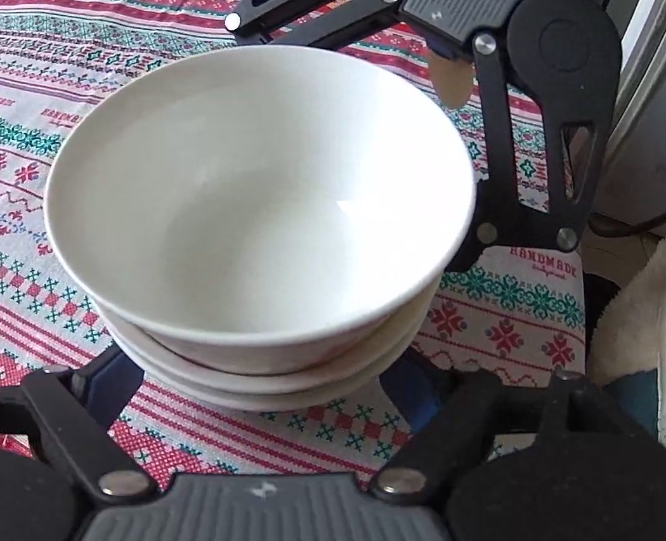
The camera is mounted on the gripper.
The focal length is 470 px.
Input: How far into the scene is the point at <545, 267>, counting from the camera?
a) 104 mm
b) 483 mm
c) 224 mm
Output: c) 224 mm
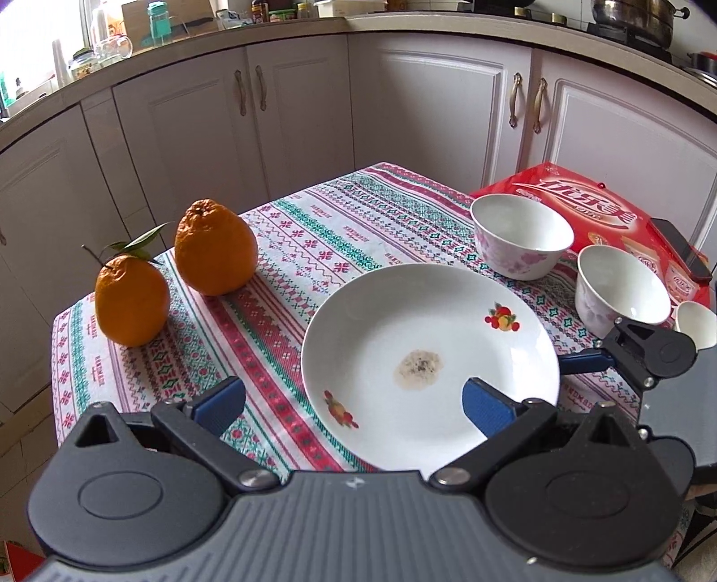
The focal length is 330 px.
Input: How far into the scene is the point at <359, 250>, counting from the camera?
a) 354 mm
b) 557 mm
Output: a) 354 mm
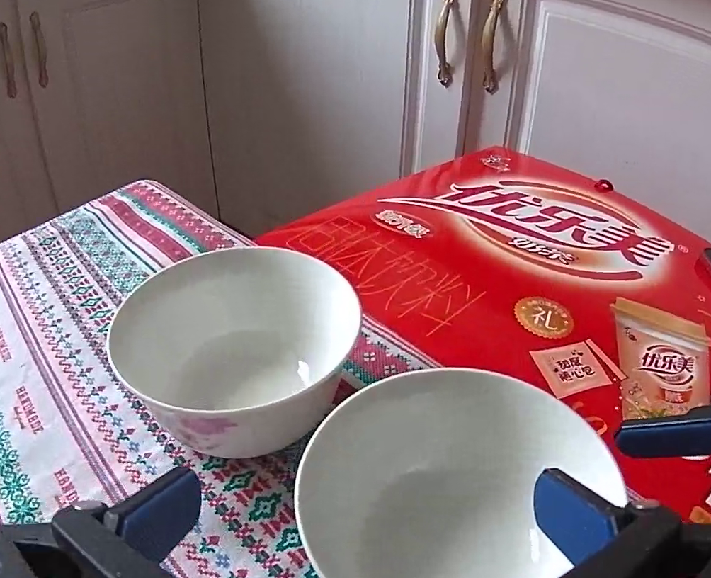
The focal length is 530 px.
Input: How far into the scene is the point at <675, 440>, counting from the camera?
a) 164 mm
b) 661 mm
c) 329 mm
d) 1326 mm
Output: a) 164 mm
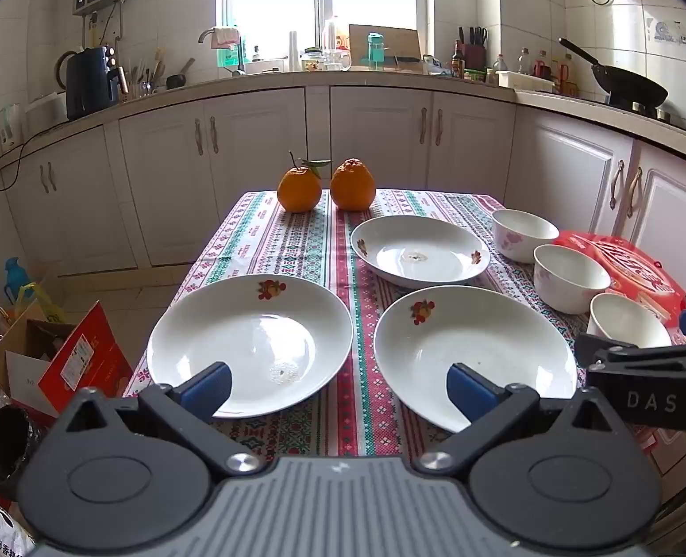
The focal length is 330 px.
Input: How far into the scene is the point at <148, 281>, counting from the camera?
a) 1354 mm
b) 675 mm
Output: a) 1354 mm
